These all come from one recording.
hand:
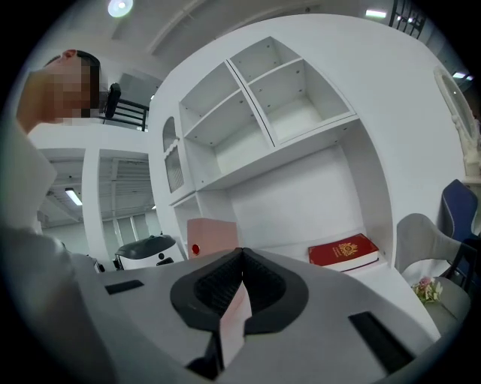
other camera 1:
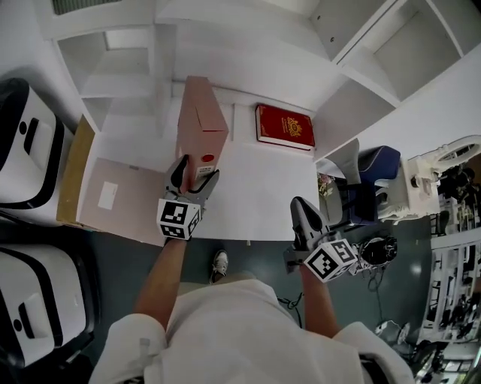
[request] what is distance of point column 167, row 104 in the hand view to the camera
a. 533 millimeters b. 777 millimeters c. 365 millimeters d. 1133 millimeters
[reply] d
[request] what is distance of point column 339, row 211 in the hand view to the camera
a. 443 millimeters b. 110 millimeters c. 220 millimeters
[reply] a
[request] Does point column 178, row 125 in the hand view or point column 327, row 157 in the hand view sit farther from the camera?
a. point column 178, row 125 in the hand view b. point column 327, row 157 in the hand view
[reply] a
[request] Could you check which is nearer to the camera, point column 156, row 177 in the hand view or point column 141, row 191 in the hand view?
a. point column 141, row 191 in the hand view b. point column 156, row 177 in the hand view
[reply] b
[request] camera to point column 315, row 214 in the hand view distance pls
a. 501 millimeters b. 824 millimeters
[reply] a
